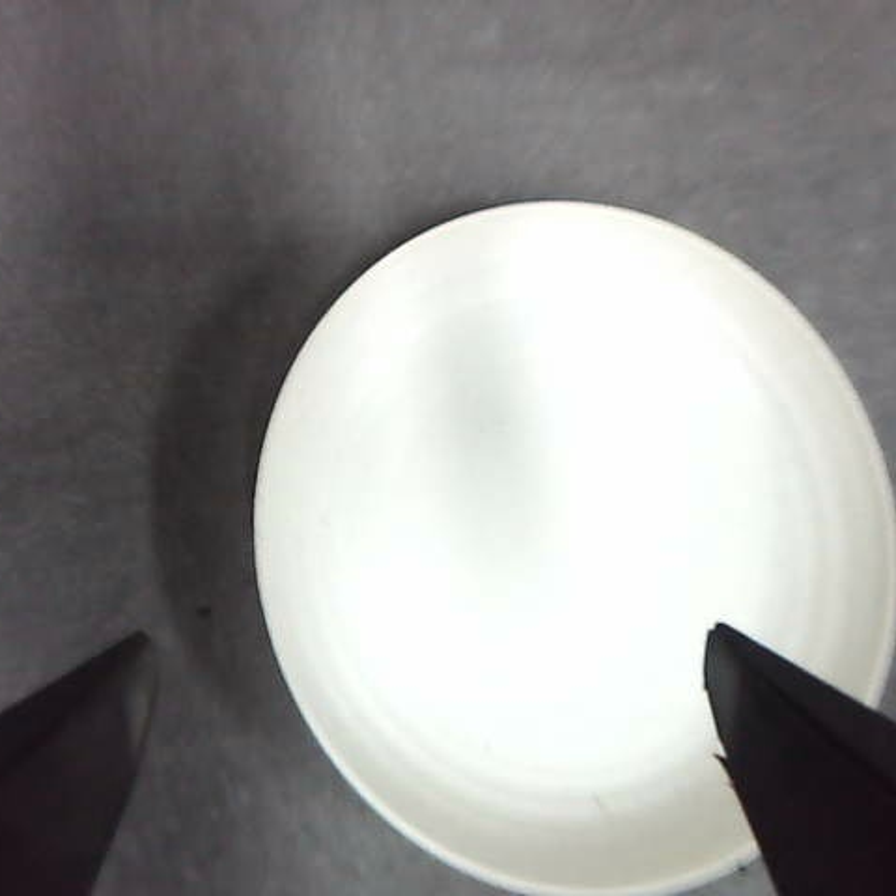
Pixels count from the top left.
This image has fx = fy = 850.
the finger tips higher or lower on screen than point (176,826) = Higher
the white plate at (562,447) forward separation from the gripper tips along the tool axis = 16 centimeters
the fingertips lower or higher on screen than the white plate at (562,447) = Lower
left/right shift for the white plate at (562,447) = Right 4 centimeters
